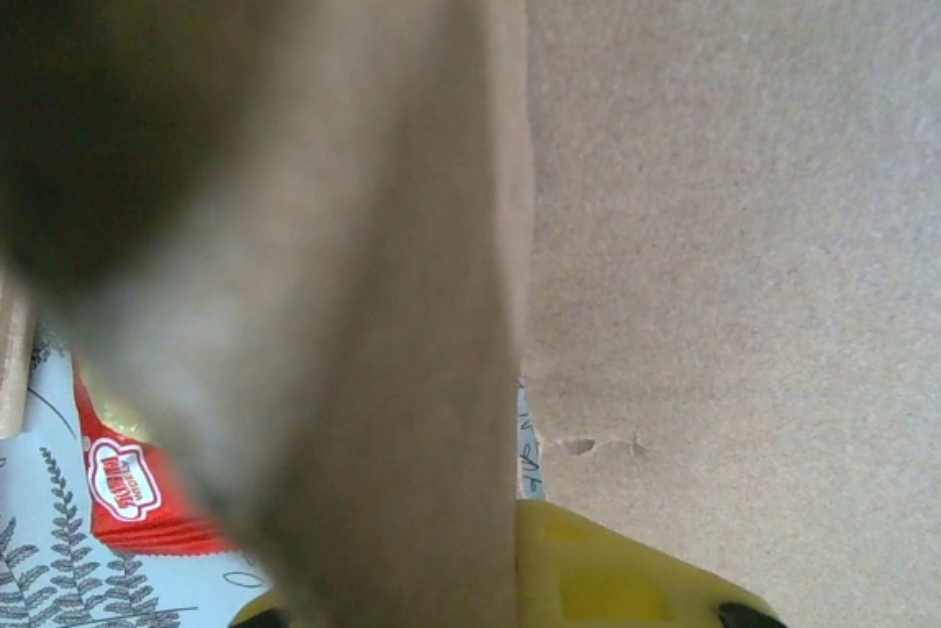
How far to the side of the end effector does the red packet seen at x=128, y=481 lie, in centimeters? left by 8.9 centimeters
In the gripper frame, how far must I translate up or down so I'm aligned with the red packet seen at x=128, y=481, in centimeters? down by 3.3 centimeters
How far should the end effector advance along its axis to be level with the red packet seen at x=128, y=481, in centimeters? 4.8 centimeters
